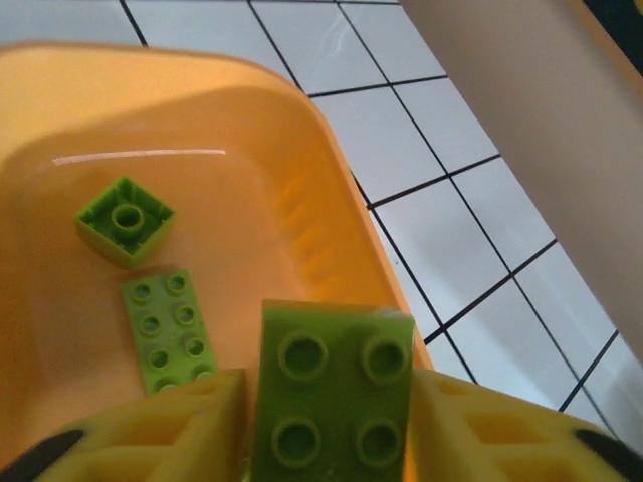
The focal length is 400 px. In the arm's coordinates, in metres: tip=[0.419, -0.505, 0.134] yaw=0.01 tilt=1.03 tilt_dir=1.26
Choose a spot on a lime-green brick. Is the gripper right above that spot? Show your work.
Lime-green brick: at (332, 366)
Going straight down, the gripper lands at: (325, 387)
Gap right in the image ≈ -0.008 m
Gap up in the image ≈ 0.001 m
Image right, in the arm's axes = (cos(yaw), sin(yaw)) = (cos(0.01), sin(0.01)) = (1.000, 0.010)
Image up, in the arm's axes = (-sin(yaw), cos(yaw)) = (-0.010, 1.000)
Move = gap right × image right + gap up × image up = -0.008 × (1.000, 0.010) + 0.001 × (-0.010, 1.000) = (-0.008, 0.001) m
Target = tip + move = (0.419, -0.505) + (-0.008, 0.001) = (0.411, -0.504) m
Length of the move = √((-0.008)² + 0.001²) = 0.008 m
Lined up (within 0.02 m)? 0.008 < 0.02, so yes
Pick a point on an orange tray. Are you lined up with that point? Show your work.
Orange tray: at (251, 131)
Going straight down, the gripper lands at: (325, 387)
Gap right in the image ≈ -0.002 m
Gap up in the image ≈ 0.152 m
Image right, in the arm's axes = (cos(yaw), sin(yaw)) = (cos(0.01), sin(0.01)) = (1.000, 0.010)
Image up, in the arm's axes = (-sin(yaw), cos(yaw)) = (-0.010, 1.000)
Move = gap right × image right + gap up × image up = -0.002 × (1.000, 0.010) + 0.152 × (-0.010, 1.000) = (-0.004, 0.152) m
Target = tip + move = (0.419, -0.505) + (-0.004, 0.152) = (0.415, -0.353) m
Length of the move = √((-0.004)² + 0.152²) = 0.152 m
Lined up (within 0.02 m)? 0.152 ≥ 0.02, so no
